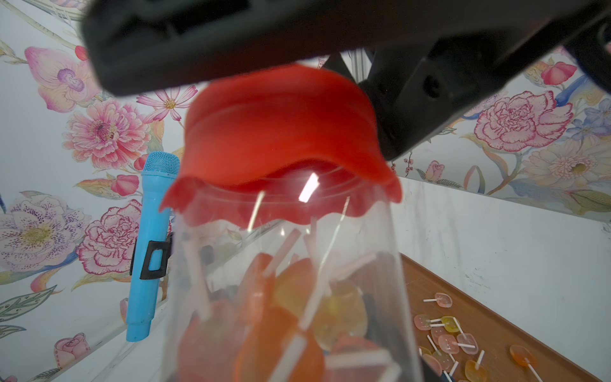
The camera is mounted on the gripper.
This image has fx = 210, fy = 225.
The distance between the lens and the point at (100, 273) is 0.421 m.
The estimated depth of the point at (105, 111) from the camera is 0.379 m.
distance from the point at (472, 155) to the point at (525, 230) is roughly 0.234 m
